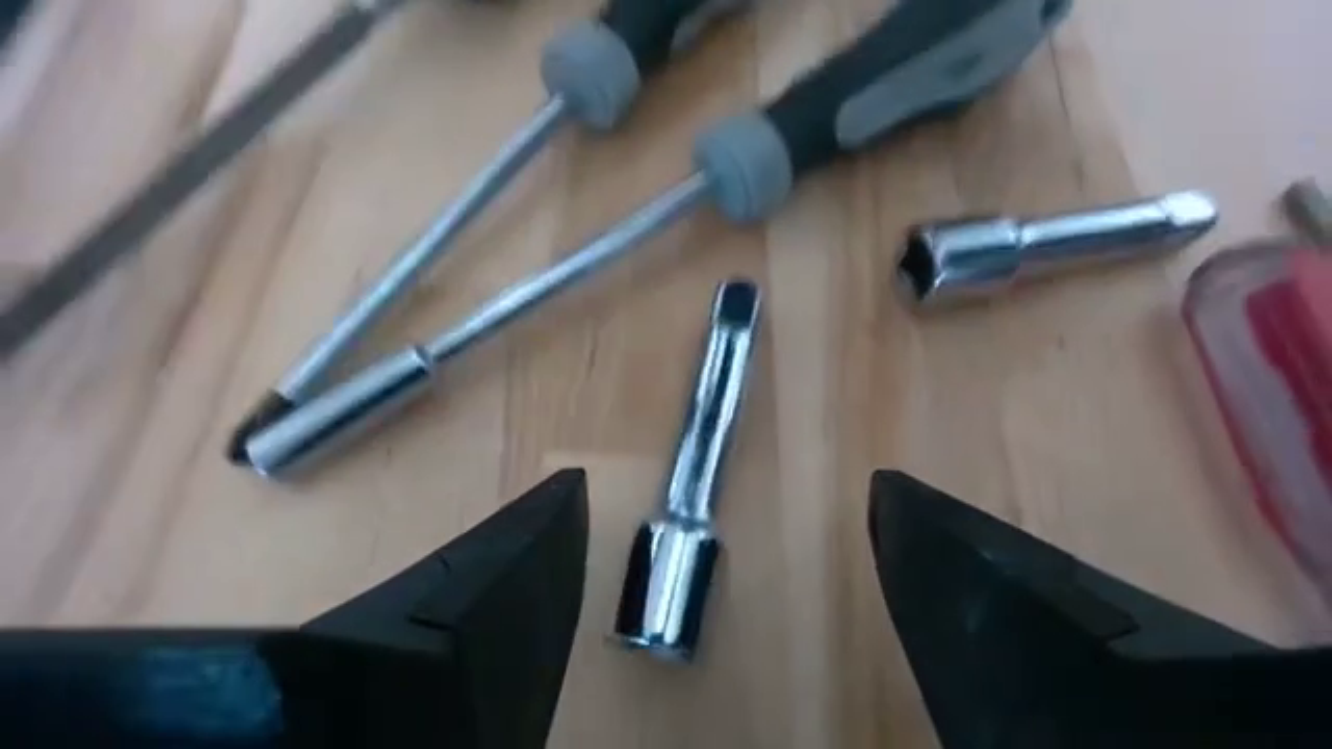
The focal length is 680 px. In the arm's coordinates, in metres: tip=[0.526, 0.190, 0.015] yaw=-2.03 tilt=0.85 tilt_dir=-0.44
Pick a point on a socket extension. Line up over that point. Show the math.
Socket extension: at (692, 477)
Going straight down, the gripper lands at: (729, 514)
Gap right in the image ≈ -0.007 m
Gap up in the image ≈ 0.003 m
Image right, in the arm's axes = (cos(yaw), sin(yaw)) = (cos(-2.03), sin(-2.03)) = (-0.443, -0.896)
Image up, in the arm's axes = (-sin(yaw), cos(yaw)) = (0.896, -0.443)
Move = gap right × image right + gap up × image up = -0.007 × (-0.443, -0.896) + 0.003 × (0.896, -0.443) = (0.006, 0.005) m
Goal = tip + move = (0.526, 0.190) + (0.006, 0.005) = (0.532, 0.195) m
Length of the move = √(0.006² + 0.005²) = 0.008 m
Already lined up (within 0.02 m)? 0.008 < 0.02, so yes
